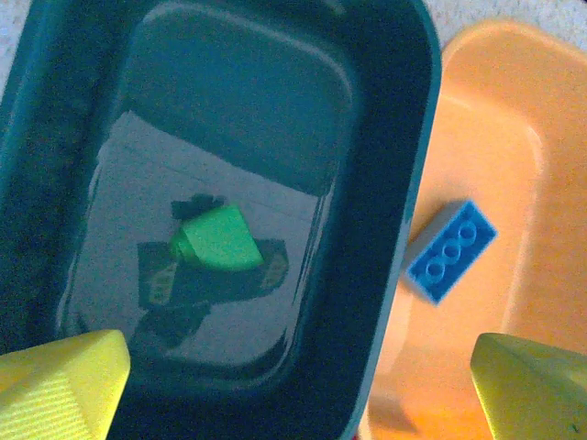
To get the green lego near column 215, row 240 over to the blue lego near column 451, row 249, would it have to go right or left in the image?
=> Right.
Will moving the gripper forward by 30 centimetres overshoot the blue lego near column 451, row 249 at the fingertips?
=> Yes.
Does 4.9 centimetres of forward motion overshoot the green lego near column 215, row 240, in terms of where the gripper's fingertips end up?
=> No.
